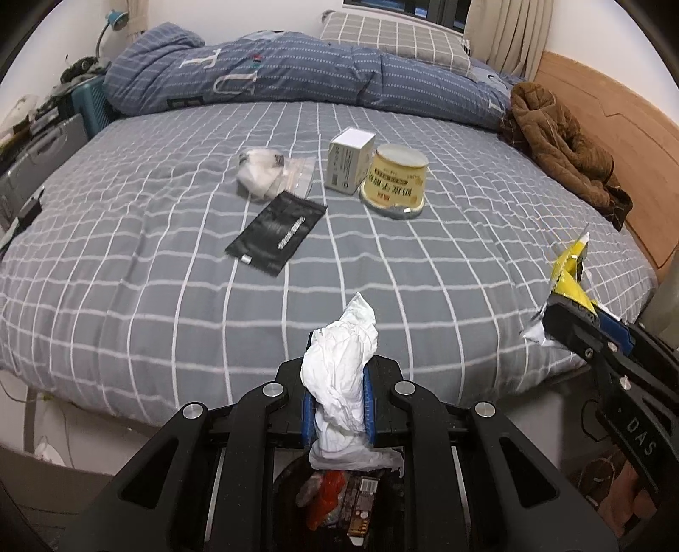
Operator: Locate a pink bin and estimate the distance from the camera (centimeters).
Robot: The camera can't see the pink bin from here.
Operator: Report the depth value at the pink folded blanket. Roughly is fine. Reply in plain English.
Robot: This image doesn't seem to have a pink folded blanket in it.
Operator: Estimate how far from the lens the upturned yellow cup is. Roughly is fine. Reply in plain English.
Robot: Maybe 28 centimetres.
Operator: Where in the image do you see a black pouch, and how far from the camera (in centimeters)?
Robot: column 276, row 231, 26 centimetres
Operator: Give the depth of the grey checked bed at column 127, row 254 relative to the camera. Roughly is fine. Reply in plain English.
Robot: Approximately 22 centimetres.
